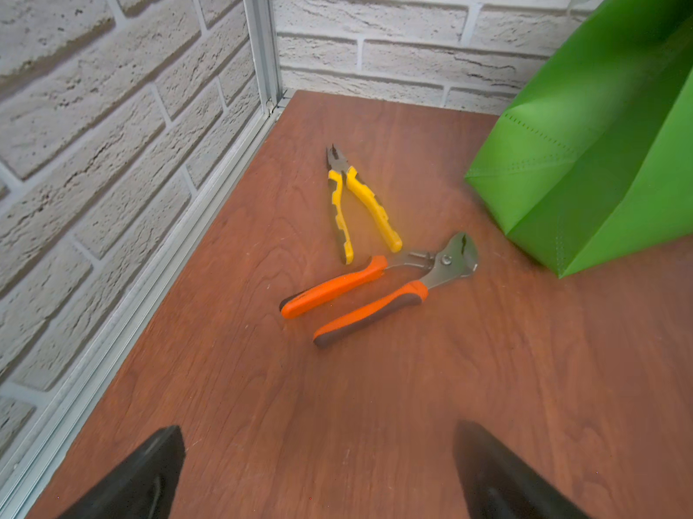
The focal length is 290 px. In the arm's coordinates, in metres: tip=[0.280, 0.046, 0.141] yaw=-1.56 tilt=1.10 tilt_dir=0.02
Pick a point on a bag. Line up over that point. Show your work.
Bag: pixel (607, 167)
Spot straight below the gripper: (324, 468)
Offset right in the picture ≈ 0.207 m
Offset up in the picture ≈ 0.166 m
Picture right, in the arm's axes = (cos(yaw), sin(yaw)) = (cos(-1.56), sin(-1.56)) = (0.011, -1.000)
Picture up, in the arm's axes = (-sin(yaw), cos(yaw)) = (1.000, 0.011)
Move = offset right × picture right + offset up × picture up = 0.207 × (0.011, -1.000) + 0.166 × (1.000, 0.011) = (0.168, -0.205) m
New position = tip + move = (0.280, 0.046) + (0.168, -0.205) = (0.448, -0.159) m
Length of the move = √(0.168² + (-0.205)²) = 0.265 m
Already lined up (within 0.02 m)? 0.265 ≥ 0.02, so no
